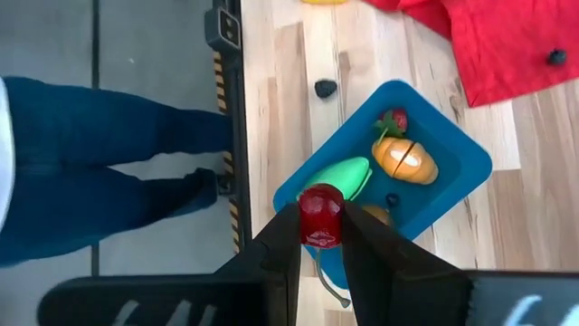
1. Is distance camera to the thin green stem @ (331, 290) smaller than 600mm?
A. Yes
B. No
A. Yes
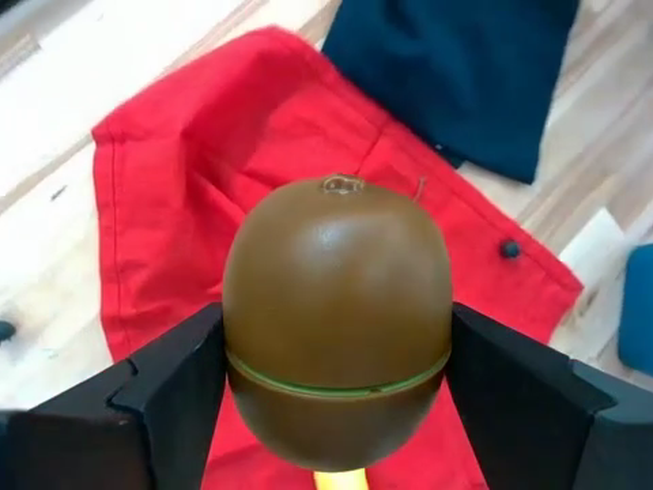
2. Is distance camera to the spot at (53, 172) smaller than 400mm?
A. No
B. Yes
B. Yes
